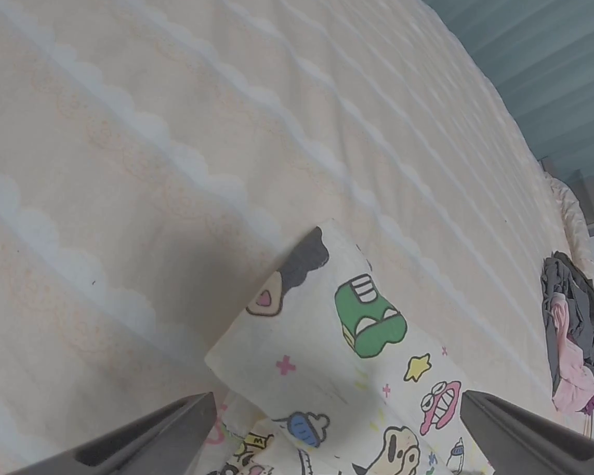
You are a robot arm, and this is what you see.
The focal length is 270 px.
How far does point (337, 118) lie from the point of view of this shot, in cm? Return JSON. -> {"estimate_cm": 22}
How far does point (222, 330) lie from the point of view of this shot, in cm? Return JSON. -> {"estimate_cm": 12}
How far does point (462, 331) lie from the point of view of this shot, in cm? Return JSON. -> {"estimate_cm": 22}
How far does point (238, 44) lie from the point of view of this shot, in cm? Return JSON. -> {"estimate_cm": 19}
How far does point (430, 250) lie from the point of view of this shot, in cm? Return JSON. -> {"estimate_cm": 23}
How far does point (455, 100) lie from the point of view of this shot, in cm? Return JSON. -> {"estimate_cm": 43}
